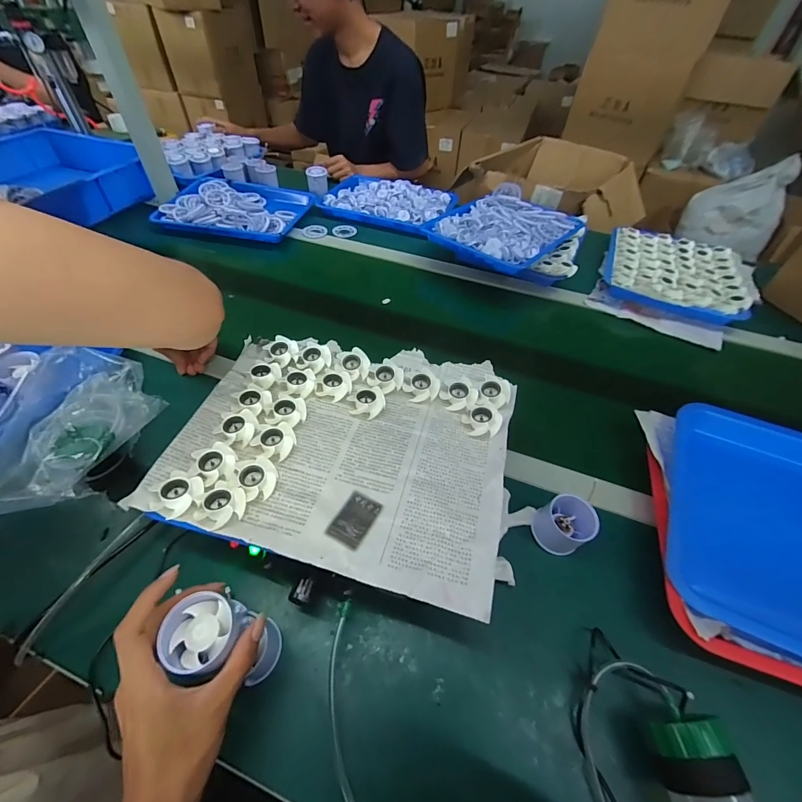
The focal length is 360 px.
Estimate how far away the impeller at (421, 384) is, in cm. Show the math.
Edges: (402, 386), (440, 386)
Physical span: about 4.7 cm
Span in pixels = 440 - 402 = 38 px
Distance from the camera = focal length * physical span / span in pixels = 360 * 4.7 / 38 = 44.5 cm
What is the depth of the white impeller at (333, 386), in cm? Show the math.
Edges: (315, 386), (352, 386)
Physical span: about 4.5 cm
Span in pixels = 352 - 315 = 37 px
Distance from the camera = focal length * physical span / span in pixels = 360 * 4.5 / 37 = 43.8 cm
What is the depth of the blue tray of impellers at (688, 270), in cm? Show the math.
Edges: (603, 260), (757, 296)
Physical span: about 34.1 cm
Span in pixels = sqrt((757 - 603)^2 + (296 - 260)^2) = 158 px
Distance from the camera = focal length * physical span / span in pixels = 360 * 34.1 / 158 = 77.7 cm
